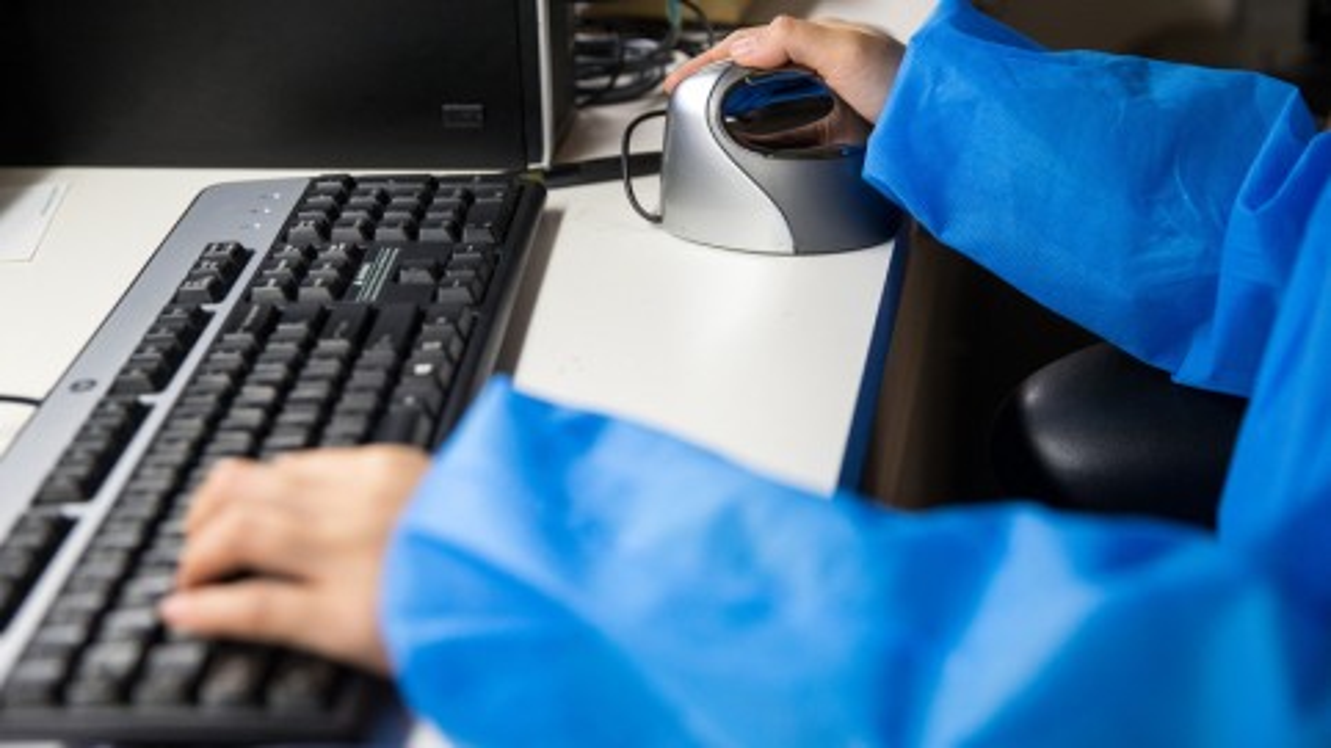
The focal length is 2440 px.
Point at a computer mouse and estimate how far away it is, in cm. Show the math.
Location: (766, 166)
Endpoints: (666, 120), (896, 224)
Apparent span = √((896 - 666)² + (224 - 120)²) = 252 px
Physical span ≈ 11.5 cm
Depth = focal length × physical span / apparent span = 2440 × 11.5 / 252 = 111.3 cm
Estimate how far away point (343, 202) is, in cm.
110.2
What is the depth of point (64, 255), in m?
1.12
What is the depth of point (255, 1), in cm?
117.8
